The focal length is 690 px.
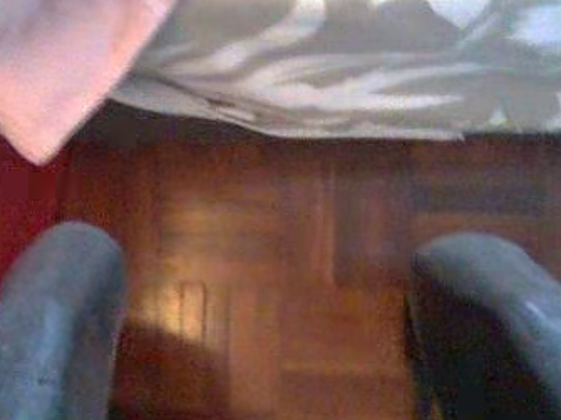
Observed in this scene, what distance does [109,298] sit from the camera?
0.277 feet

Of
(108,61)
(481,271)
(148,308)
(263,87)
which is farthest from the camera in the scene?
(148,308)

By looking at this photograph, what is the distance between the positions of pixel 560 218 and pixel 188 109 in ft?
1.40

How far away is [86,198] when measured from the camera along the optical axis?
2.123 feet

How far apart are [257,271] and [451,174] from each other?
0.21 metres

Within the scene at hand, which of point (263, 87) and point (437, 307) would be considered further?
point (263, 87)

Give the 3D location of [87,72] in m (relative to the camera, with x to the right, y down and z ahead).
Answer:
(-0.072, -0.051, 0.247)

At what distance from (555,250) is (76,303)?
65.7cm

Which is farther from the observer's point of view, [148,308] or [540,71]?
[148,308]

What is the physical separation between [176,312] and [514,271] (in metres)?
0.59

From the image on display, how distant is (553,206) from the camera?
0.66 metres

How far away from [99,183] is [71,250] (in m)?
0.58

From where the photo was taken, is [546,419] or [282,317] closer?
[546,419]

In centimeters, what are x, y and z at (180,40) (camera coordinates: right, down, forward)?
(-4.2, -7.1, 27.9)

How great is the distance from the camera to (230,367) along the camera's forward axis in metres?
0.66

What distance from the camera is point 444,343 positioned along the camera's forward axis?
92mm

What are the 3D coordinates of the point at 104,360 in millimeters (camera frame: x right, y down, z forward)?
(-22, 19, 81)

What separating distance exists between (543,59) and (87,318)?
301mm

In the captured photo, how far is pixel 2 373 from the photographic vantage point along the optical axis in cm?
6.0

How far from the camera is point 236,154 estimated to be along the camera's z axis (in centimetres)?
64.6

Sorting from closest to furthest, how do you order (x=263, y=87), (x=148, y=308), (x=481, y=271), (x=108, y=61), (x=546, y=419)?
(x=546, y=419) → (x=481, y=271) → (x=108, y=61) → (x=263, y=87) → (x=148, y=308)

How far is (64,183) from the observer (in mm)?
637

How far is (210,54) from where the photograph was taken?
0.29m
